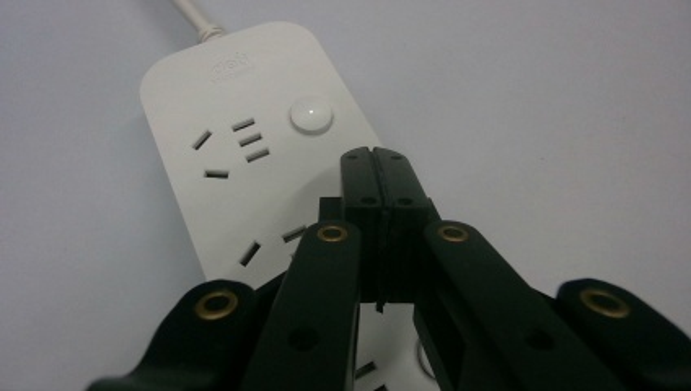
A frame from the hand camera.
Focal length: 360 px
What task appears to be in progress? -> Possibly pressing a power strip button
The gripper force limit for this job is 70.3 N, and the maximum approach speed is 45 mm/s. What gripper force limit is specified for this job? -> The specified gripper force limit is 70.3 N.
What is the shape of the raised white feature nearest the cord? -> It is round and slightly domed.
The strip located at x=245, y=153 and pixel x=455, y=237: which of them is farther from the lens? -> The strip located at x=245, y=153.
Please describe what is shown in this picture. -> A black two-fingered gripper with its jaws closed is positioned over a white power strip lying on a plain pale surface.
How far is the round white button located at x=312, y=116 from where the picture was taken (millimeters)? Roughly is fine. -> 123 millimeters.
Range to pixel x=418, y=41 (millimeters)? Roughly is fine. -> 181 millimeters.
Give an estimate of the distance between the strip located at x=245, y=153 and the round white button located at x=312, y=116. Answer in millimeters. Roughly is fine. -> 26 millimeters.
